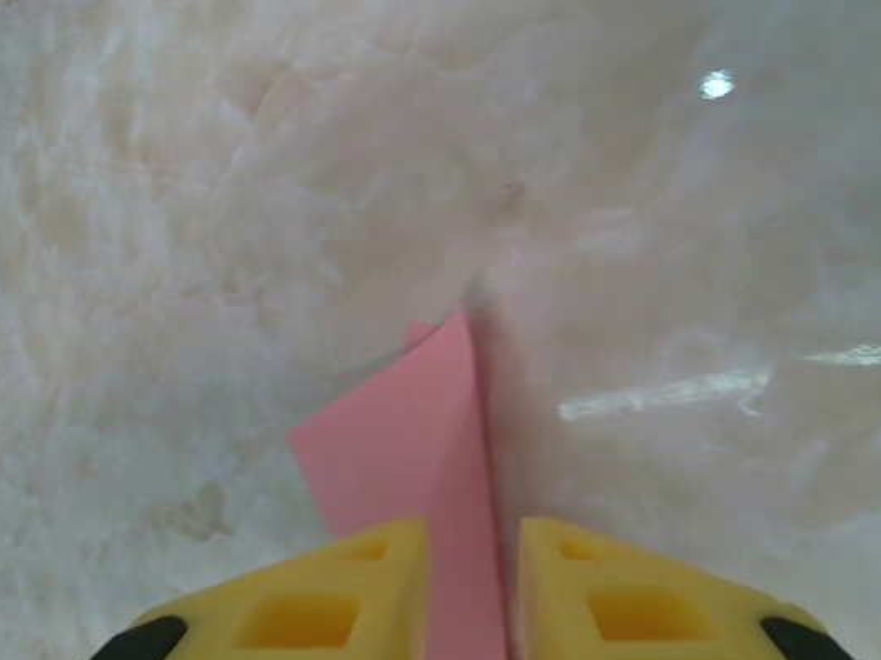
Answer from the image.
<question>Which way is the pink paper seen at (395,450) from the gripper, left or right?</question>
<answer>Left</answer>
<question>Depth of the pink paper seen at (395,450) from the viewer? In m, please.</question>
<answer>Approx. 0.226 metres</answer>
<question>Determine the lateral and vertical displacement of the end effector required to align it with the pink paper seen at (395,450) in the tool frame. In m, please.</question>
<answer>0.027 metres left / 0.073 metres down</answer>
